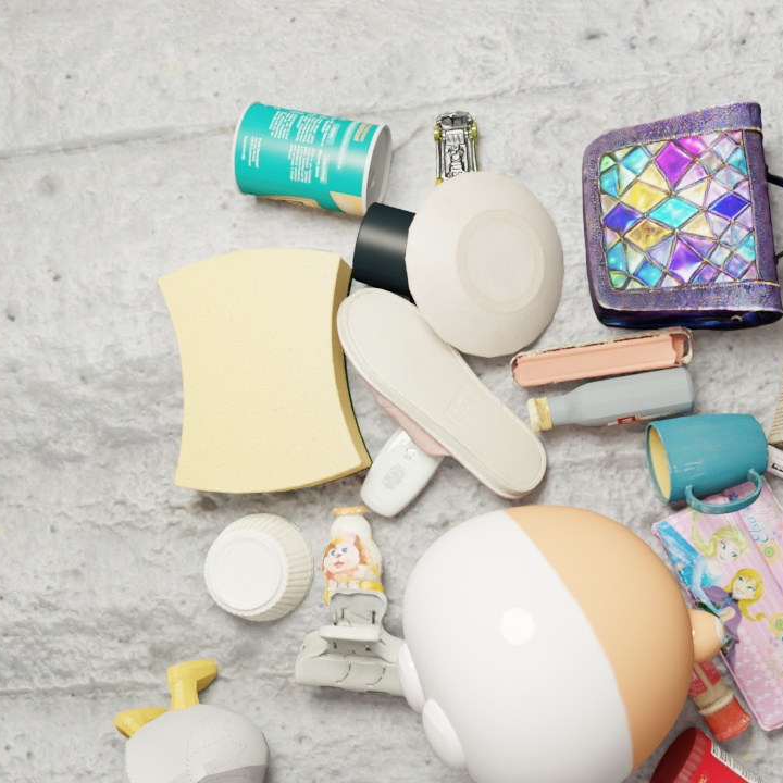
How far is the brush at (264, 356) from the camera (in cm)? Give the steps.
Edge pixels: (261, 249), (261, 493)
True size across the line of sight ≈ 25.8 cm
Apparent size = 493 − 249 = 244 px
Focal length ≈ 1000 px
Depth = focal length × true size / apparent size = 1000 × 25.8 / 244 = 105.7 cm
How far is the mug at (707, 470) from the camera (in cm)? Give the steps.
Edge pixels: (647, 461), (768, 461)
True size across the line of sight ≈ 11.9 cm
Apparent size = 768 − 647 = 121 px
Depth = focal length × true size / apparent size = 1000 × 11.9 / 121 = 98.3 cm
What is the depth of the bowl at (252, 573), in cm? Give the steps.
Edge pixels: (203, 567), (313, 567)
True size across the line of sight ≈ 11.4 cm
Apparent size = 313 − 203 = 110 px
Depth = focal length × true size / apparent size = 1000 × 11.4 / 110 = 103.6 cm
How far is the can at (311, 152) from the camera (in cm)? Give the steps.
Edge pixels: (233, 146), (388, 173)
True size across the line of sight ≈ 16.6 cm
Apparent size = √((388 − 233)² + (173 − 146)²) = 157 px
Depth = focal length × true size / apparent size = 1000 × 16.6 / 157 = 105.7 cm
